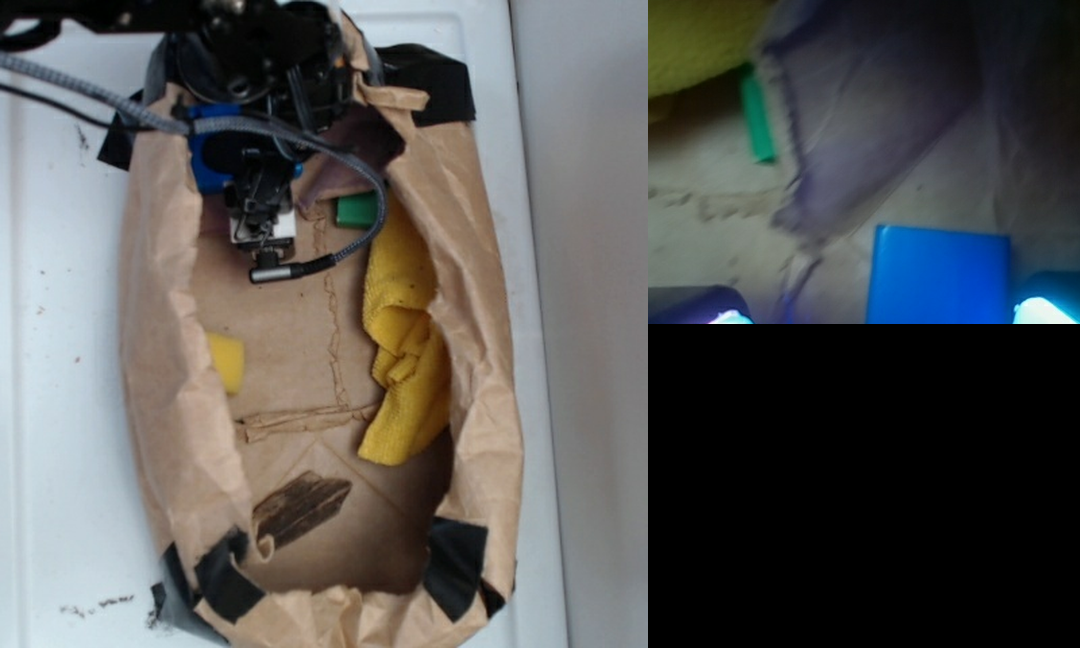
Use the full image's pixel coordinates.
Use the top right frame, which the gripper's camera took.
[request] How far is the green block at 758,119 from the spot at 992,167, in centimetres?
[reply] I get 6.2 cm.
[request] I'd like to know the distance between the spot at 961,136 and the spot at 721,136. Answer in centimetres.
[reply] It comes to 6.8 cm.
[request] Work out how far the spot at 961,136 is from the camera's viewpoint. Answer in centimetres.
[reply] Looks like 9.4 cm.
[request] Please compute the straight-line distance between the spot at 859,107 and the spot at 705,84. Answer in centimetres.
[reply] Roughly 5.1 cm in a straight line.
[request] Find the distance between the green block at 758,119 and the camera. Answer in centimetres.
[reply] The camera is 8.6 cm from the green block at 758,119.
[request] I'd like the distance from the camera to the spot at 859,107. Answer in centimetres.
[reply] Maybe 8.2 cm.
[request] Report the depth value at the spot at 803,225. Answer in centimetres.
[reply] I'd say 8.6 cm.
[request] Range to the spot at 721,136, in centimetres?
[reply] Somewhere near 10.0 cm.
